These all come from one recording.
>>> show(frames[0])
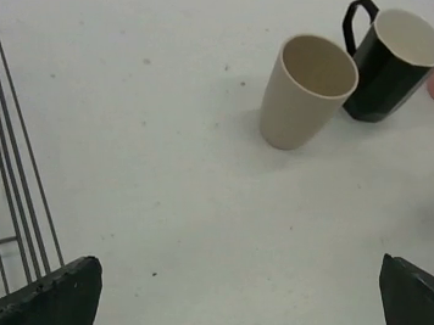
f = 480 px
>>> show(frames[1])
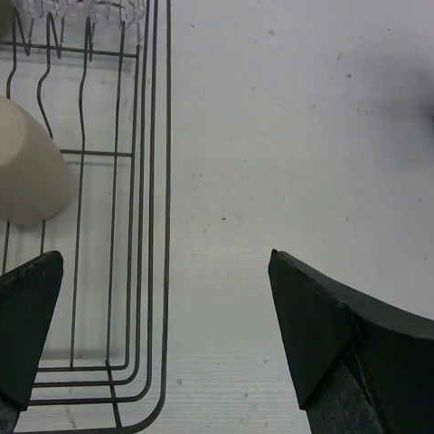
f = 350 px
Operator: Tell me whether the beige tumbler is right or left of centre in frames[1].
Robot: left
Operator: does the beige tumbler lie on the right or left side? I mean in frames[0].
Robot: right
